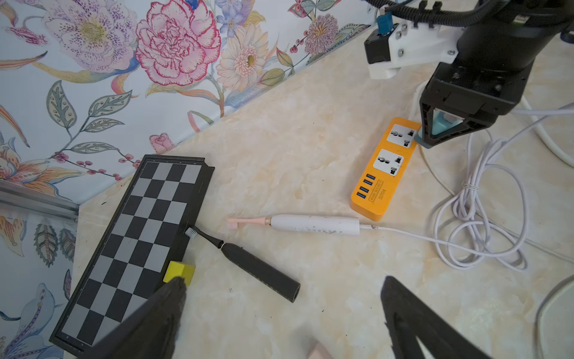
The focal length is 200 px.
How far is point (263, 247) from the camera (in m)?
0.33
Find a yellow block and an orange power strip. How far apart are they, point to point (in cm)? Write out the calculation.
Yellow block: at (178, 269), depth ≈ 31.1 cm
Orange power strip: at (377, 185), depth ≈ 28.9 cm
Gap across the image ≈ 32.3 cm
Depth gap = 31.1 − 28.9 = 2.2 cm
Straight-line distance = √(gap across the image² + depth gap²) = √(32.3² + 2.2²) = 32.4 cm
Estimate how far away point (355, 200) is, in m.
0.29
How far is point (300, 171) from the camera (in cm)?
36.8
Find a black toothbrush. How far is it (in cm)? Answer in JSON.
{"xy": [246, 261], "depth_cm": 30.1}
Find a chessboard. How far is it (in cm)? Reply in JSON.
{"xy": [144, 240], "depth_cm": 34.4}
